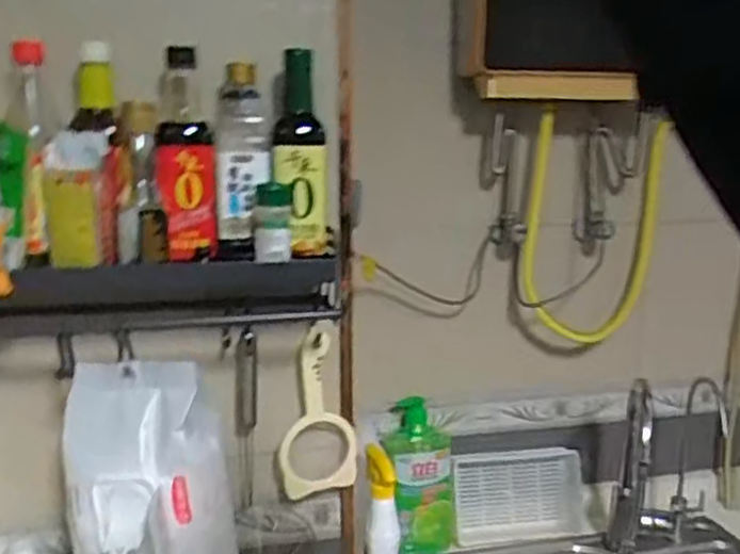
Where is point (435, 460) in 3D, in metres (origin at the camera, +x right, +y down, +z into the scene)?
(0.106, 0.296, 1.199)

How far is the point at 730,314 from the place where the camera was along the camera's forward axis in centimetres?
131.5

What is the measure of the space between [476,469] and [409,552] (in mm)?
175

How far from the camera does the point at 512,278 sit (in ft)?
3.825

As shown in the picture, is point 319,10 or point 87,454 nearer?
point 87,454

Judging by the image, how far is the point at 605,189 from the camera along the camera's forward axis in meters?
1.133

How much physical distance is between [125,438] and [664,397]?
0.950 metres

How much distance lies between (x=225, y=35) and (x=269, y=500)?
542mm

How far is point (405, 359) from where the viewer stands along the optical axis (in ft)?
4.224

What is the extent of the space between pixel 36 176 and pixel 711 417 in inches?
45.56

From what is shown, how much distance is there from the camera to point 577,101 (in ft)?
3.396

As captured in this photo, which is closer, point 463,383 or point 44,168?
point 44,168

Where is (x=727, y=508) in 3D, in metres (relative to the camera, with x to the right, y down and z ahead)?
(0.625, 0.405, 1.301)

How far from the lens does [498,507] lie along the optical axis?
1277 mm

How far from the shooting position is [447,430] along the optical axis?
4.102 ft

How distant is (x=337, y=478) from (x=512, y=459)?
17.69 inches

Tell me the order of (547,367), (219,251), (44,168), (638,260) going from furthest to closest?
(547,367) > (638,260) > (219,251) > (44,168)

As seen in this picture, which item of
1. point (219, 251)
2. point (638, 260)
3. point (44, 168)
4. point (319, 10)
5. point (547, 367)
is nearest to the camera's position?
point (44, 168)

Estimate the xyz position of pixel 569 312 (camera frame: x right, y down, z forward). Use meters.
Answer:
(0.320, 0.057, 1.192)

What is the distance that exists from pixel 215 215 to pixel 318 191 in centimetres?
10.7

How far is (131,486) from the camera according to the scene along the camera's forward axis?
2.357 feet

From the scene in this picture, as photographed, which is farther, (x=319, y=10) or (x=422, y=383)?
(x=422, y=383)

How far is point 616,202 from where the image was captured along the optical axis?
1168 millimetres
